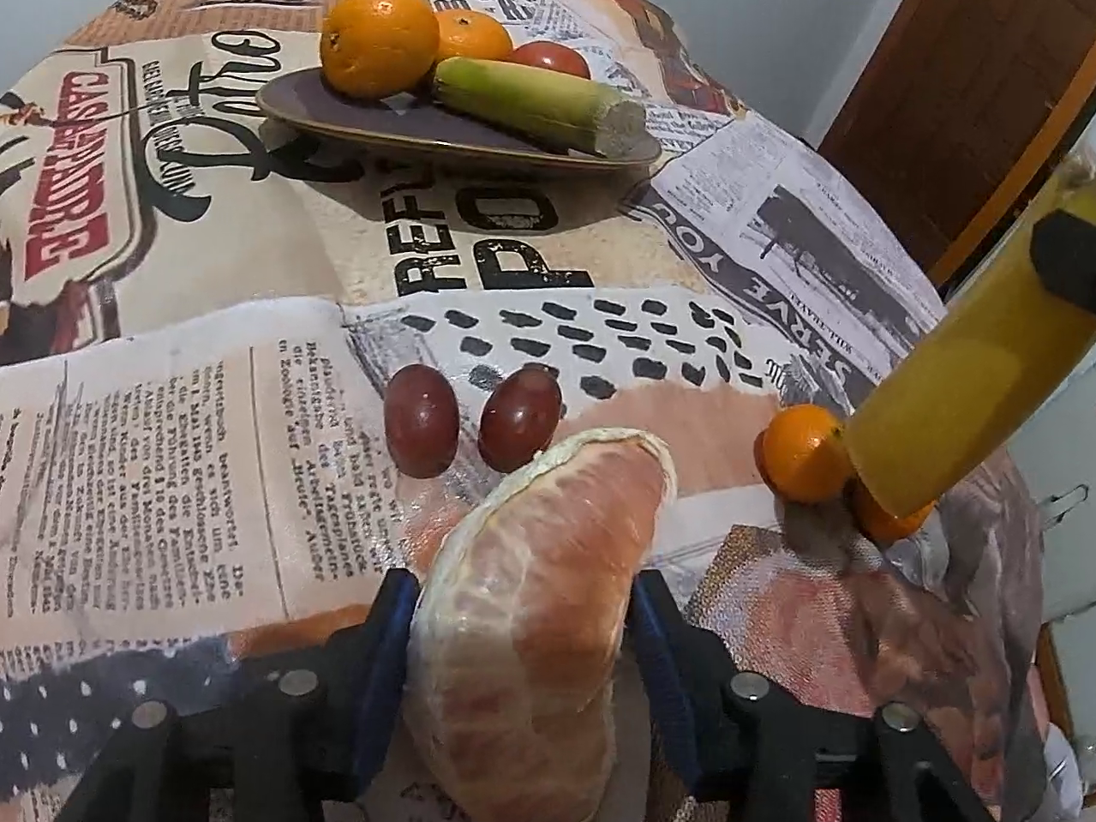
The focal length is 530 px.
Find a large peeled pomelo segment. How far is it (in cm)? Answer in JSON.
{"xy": [518, 618], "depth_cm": 9.5}
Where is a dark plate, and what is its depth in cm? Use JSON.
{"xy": [404, 123], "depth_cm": 21.5}
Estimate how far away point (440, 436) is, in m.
0.130
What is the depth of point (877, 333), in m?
0.233
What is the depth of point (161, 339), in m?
0.129
